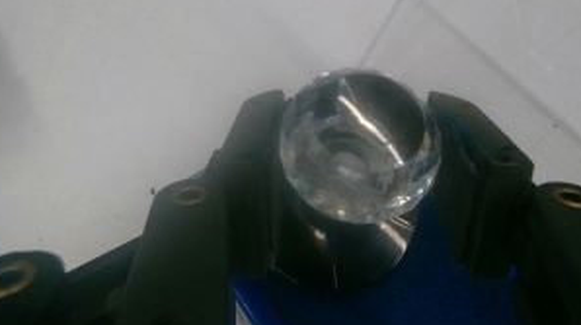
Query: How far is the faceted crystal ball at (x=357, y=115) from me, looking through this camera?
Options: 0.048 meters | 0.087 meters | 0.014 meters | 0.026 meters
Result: 0.087 meters
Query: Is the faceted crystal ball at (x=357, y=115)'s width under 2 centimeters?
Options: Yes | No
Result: No
